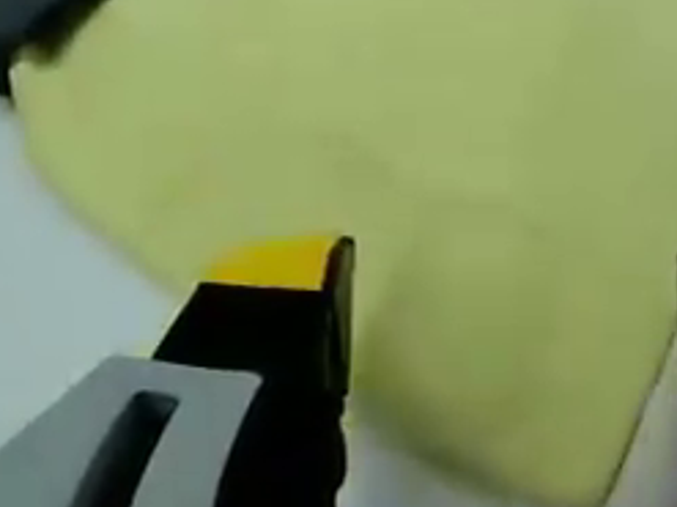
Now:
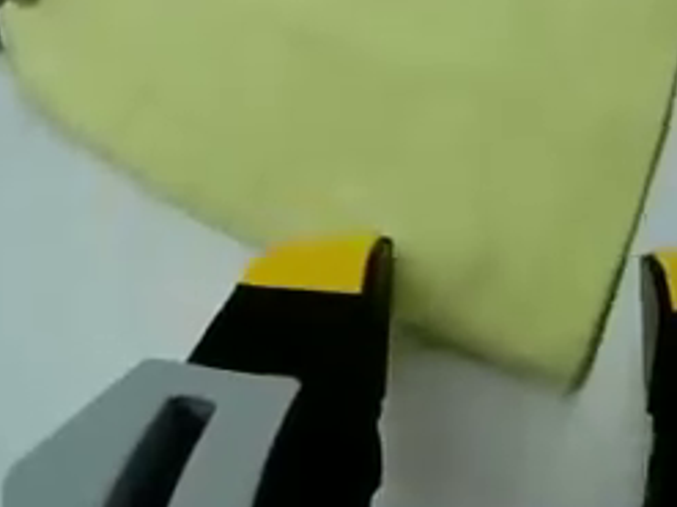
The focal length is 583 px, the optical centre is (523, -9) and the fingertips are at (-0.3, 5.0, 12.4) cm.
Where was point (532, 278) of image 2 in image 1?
[557, 419]
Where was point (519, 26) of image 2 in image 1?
[551, 159]
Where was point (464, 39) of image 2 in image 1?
[495, 169]
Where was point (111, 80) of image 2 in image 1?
[124, 161]
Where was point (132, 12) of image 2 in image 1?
[153, 96]
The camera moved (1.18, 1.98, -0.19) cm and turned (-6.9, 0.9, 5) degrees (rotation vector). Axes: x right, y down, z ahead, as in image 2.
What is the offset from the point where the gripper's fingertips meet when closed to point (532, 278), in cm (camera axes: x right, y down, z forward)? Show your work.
Match in image 1: (557, 419)
Lens distortion: too large to triangulate
Depth by eye ≈ 12.7 cm
Right of the camera ≈ 0.2 cm
Down from the camera ≈ 6.8 cm
Offset = (right, down, depth) - fingertips = (0.2, 6.8, 12.7) - (-0.3, 5.0, 12.4) = (0.5, 1.8, 0.3) cm
Would the fingertips close on that exact spot? maybe
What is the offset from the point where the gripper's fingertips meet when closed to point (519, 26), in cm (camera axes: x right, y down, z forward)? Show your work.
Match in image 1: (551, 159)
Lens distortion: too large to triangulate
Depth by eye ≈ 18.1 cm
Right of the camera = (x - centre x) × depth / focal length = (519 - 523) × 18.1 / 583 = -0.1 cm
Down from the camera = (y - centre y) × depth / focal length = (26 - (-9)) × 18.1 / 583 = 1.1 cm
Offset = (right, down, depth) - fingertips = (-0.1, 1.1, 18.1) - (-0.3, 5.0, 12.4) = (0.2, -3.9, 5.7) cm
Would the fingertips close on that exact spot? no
